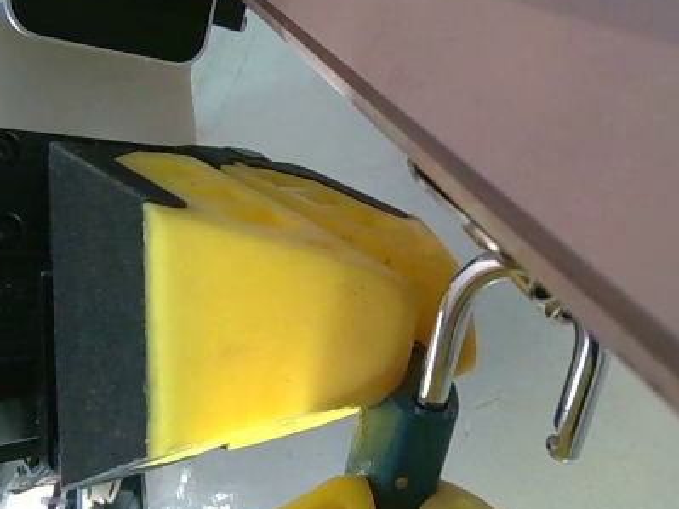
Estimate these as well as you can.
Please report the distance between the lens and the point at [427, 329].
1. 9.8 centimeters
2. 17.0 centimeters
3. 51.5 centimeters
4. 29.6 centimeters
1
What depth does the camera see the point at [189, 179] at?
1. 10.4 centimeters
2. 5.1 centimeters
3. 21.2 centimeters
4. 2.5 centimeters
1
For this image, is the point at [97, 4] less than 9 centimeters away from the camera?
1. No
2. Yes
1
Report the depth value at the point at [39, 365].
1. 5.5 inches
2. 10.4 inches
1
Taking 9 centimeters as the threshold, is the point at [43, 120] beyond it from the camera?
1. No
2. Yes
2
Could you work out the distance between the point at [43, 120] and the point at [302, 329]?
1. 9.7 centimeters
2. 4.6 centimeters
1
